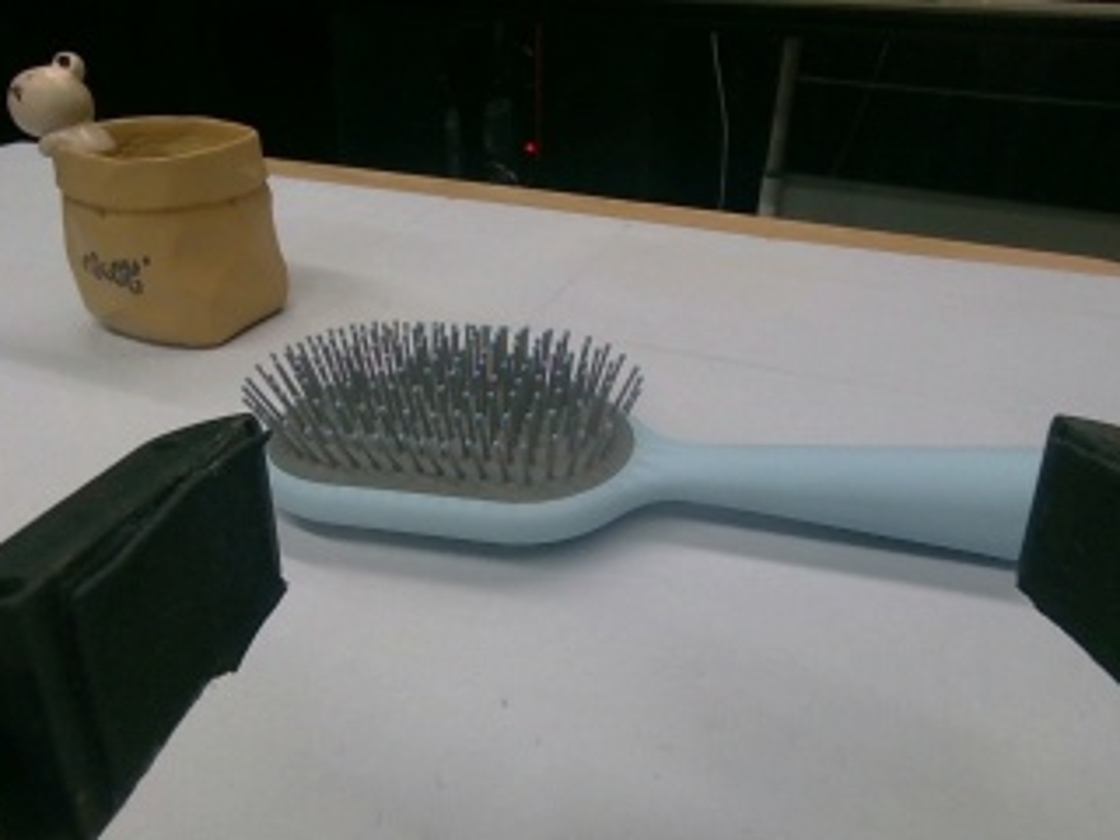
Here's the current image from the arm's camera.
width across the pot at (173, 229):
0.08 m
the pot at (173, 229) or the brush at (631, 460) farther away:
the pot
